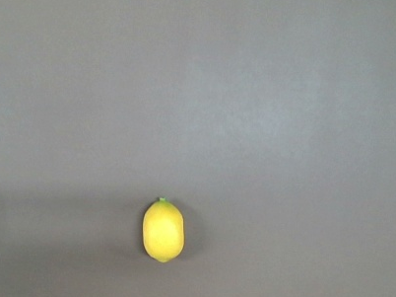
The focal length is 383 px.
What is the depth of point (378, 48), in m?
0.55
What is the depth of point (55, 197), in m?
0.59
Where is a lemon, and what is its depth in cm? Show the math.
Pixel: (164, 231)
Opposite edges: (164, 198), (164, 263)
Span in the image = 263 − 198 = 65 px
Real span ≈ 9.2 cm
Distance from the camera = focal length × real span ÷ span in the image = 383 × 9.2 ÷ 65 = 54.2 cm
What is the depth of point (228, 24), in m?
0.55
